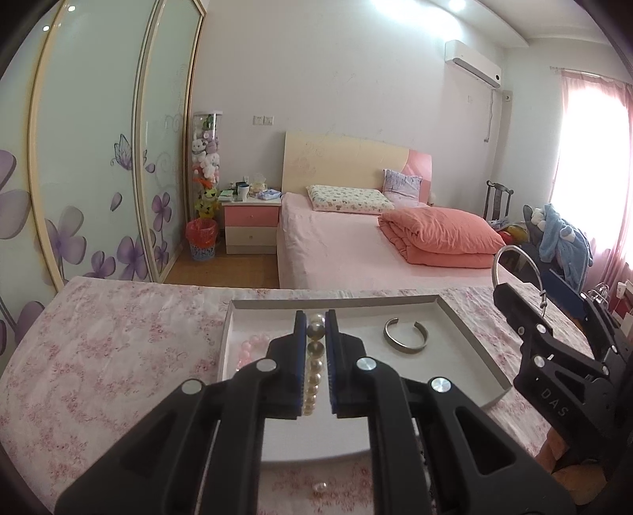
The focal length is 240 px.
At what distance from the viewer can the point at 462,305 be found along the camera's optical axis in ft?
1.31

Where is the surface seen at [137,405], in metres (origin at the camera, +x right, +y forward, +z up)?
(-0.186, 0.167, -0.153)

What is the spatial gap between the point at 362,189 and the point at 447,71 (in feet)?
5.81

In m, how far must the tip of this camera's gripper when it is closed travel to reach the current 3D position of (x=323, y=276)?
0.89

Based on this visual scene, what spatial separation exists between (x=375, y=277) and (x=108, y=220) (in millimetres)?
1306

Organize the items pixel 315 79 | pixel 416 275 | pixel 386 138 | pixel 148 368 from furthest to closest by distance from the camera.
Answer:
pixel 386 138 → pixel 315 79 → pixel 416 275 → pixel 148 368

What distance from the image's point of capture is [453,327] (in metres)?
0.32

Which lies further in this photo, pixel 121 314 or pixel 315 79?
pixel 315 79

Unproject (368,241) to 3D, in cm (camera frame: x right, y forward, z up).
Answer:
(31.1, 139.2, 10.3)

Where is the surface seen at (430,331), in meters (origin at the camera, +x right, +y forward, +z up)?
(0.174, 0.327, -0.110)

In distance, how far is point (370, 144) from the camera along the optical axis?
6.564ft

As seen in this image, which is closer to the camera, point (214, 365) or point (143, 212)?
point (214, 365)

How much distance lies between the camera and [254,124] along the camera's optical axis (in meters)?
1.81

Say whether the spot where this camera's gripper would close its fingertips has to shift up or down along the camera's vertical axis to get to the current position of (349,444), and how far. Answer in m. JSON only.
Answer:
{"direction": "down", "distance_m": 0.139}

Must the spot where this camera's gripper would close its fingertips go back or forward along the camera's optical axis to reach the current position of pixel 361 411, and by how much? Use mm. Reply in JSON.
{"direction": "back", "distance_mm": 67}

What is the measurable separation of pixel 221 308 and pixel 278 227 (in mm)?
1536

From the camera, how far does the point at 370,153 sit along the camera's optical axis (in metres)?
2.03

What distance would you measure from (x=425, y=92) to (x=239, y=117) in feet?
6.00

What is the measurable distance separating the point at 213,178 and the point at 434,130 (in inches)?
86.76

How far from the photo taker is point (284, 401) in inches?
2.47

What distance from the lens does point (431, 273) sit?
114.0 cm

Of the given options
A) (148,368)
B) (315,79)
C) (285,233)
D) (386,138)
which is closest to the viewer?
(148,368)

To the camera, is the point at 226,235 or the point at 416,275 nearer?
the point at 416,275

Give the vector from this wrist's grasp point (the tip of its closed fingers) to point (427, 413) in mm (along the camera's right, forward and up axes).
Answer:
(33, -75, -11)

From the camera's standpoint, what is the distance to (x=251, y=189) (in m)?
1.91

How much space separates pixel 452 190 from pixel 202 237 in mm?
2605

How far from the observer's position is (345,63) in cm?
165.8
